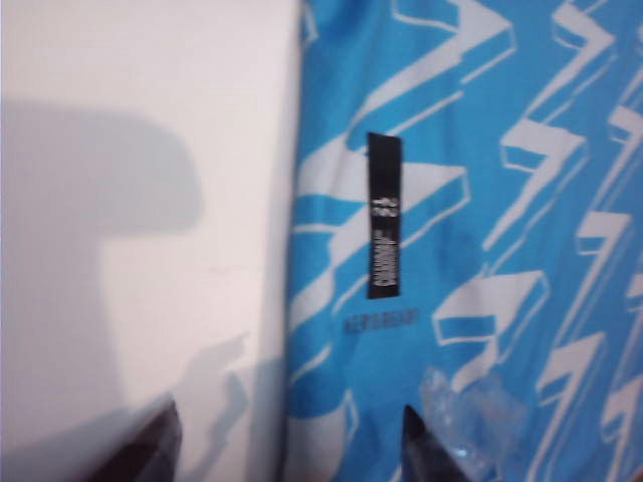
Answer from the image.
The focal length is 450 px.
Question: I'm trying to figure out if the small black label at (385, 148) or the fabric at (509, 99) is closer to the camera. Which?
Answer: The small black label

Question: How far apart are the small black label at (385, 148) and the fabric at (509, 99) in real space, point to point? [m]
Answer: 0.085 m

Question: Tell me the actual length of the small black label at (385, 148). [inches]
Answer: 2.1 in

